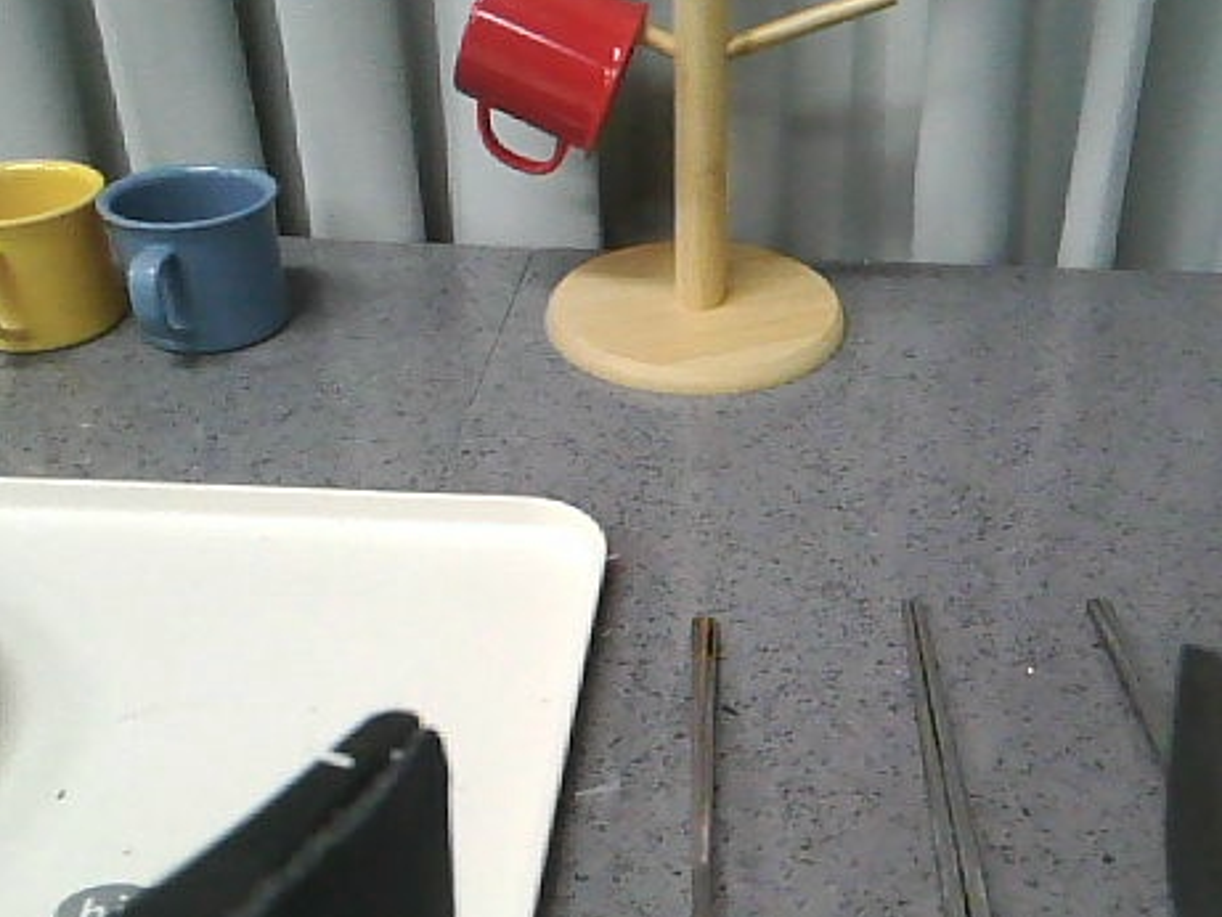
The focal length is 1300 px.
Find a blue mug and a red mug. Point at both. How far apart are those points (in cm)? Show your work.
Blue mug: at (192, 229), depth ~ 58.0 cm
Red mug: at (550, 43), depth ~ 57.0 cm
Gap across the image ~ 17.8 cm
Depth gap = 58.0 - 57.0 = 1.0 cm
Straight-line distance = sqrt(gap across the image**2 + depth gap**2) = sqrt(17.8**2 + 1.0**2) = 17.8 cm
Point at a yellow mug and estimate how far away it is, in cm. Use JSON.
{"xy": [38, 282], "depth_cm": 59.1}
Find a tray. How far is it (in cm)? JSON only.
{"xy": [178, 642], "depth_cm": 44.3}
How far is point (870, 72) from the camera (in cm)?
70.1
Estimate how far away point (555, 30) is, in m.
0.570
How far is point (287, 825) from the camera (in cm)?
9.1
